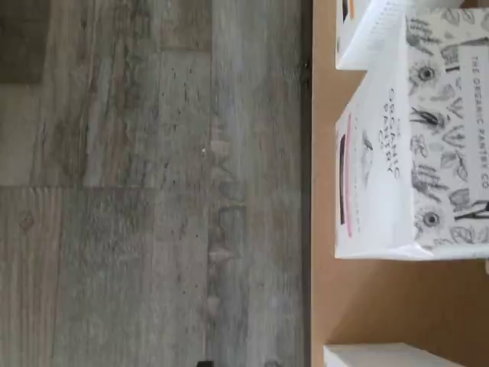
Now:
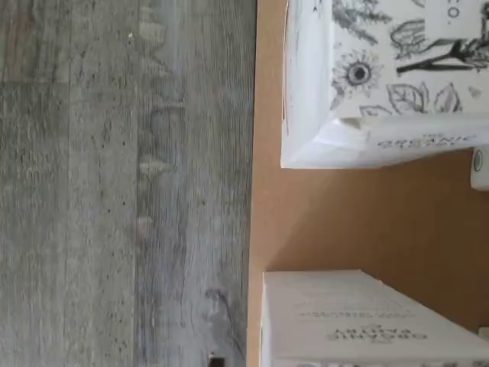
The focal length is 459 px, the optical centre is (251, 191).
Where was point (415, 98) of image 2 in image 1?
[466, 235]
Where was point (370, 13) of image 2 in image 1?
[436, 184]
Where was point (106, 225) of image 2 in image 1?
[182, 305]
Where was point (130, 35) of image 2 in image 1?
[203, 150]
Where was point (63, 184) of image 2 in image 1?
[147, 270]
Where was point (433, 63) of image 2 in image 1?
[476, 214]
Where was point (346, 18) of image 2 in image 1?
[420, 186]
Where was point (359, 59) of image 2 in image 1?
[431, 211]
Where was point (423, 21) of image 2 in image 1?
[468, 189]
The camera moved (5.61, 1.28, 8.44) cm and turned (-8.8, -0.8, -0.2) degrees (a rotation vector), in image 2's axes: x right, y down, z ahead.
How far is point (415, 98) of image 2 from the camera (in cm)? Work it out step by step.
In image 1: (466, 235)
Lens distortion: small
Corrected for the turn = (466, 235) rotated by (8.8, 0.8, 0.2) degrees = (473, 165)
Disparity in y = 165 - 98 = 67 px
Pixels from centre = 165 - 191 = -26 px
Depth = (focal length * move down - pixels from centre * move ahead) / disparity = (459 * 1.28 - (-26) * 8.44) / 67 = (587.52 - (-219.44)) / 67 = 806.96 / 67 = 12.0 cm
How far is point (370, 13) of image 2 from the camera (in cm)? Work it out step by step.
In image 1: (436, 184)
Lens distortion: small
Corrected for the turn = (436, 184) rotated by (8.8, 0.8, 0.2) degrees = (446, 113)
Disparity in y = 113 - 13 = 100 px
Pixels from centre = 113 - 191 = -78 px
Depth = (focal length * move down - pixels from centre * move ahead) / disparity = (459 * 1.28 - (-78) * 8.44) / 100 = (587.52 - (-658.32)) / 100 = 1245.84 / 100 = 12.5 cm
